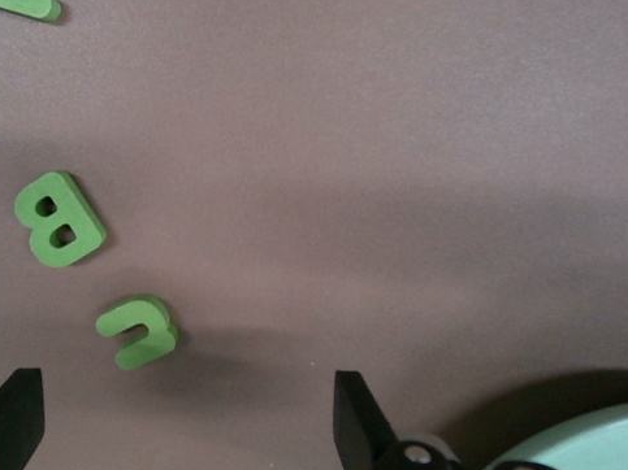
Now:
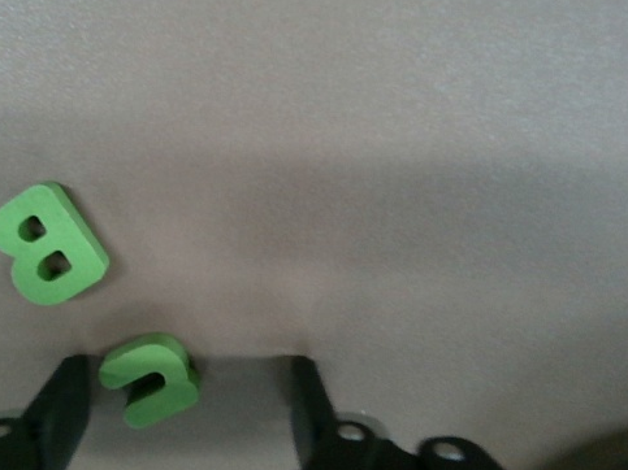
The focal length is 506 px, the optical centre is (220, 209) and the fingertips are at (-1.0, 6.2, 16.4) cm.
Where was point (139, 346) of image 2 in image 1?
[128, 302]
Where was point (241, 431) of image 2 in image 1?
[212, 375]
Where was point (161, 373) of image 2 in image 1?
[146, 324]
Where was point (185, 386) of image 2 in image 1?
[165, 335]
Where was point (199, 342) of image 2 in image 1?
[178, 301]
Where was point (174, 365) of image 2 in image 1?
[156, 318]
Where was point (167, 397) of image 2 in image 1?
[150, 344]
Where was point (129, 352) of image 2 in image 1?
[120, 307]
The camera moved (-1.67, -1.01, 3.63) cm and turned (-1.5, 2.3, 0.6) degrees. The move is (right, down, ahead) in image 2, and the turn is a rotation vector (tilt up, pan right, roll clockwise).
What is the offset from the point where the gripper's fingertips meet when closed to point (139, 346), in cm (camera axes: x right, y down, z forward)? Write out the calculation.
Match in image 1: (128, 302)
Lens distortion: small
Corrected for the turn = (128, 302) rotated by (1.5, -2.3, -0.6) degrees = (108, 290)
Parallax in y = 290 − 346 = -56 px
Pixels from centre = 290 − 209 = 81 px
Depth = (focal length × move down − pixels from centre × move ahead) / parallax = (506 × (-1.01) − 81 × 3.63) / (-56) = (-511.06 − 294.03) / (-56) = -805.09 / (-56) = 14.4 cm
Right of the camera = (x − centre x) × depth / focal length = (139 − 220) × 14.4 / 506 = -2.3 cm
Down from the camera = (y − centre y) × depth / focal length = (346 − 209) × 14.4 / 506 = 3.9 cm
Offset = (right, down, depth) − fingertips = (-2.3, 3.9, 14.4) − (-1.0, 6.2, 16.4) = (-1.3, -2.3, -2.0) cm
Would the fingertips close on that exact spot? no
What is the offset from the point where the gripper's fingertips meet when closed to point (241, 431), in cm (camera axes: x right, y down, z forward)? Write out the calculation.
Match in image 1: (212, 375)
Lens distortion: small
Corrected for the turn = (212, 375) rotated by (1.5, -2.3, -0.6) degrees = (193, 361)
Parallax in y = 361 − 431 = -70 px
Pixels from centre = 361 − 209 = 152 px
Depth = (focal length × move down − pixels from centre × move ahead) / parallax = (506 × (-1.01) − 152 × 3.63) / (-70) = (-511.06 − 551.76) / (-70) = -1062.82 / (-70) = 15.2 cm
Right of the camera = (x − centre x) × depth / focal length = (241 − 220) × 15.2 / 506 = 0.6 cm
Down from the camera = (y − centre y) × depth / focal length = (431 − 209) × 15.2 / 506 = 6.7 cm
Offset = (right, down, depth) − fingertips = (0.6, 6.7, 15.2) − (-1.0, 6.2, 16.4) = (1.6, 0.5, -1.2) cm
Would the fingertips close on that exact spot? yes
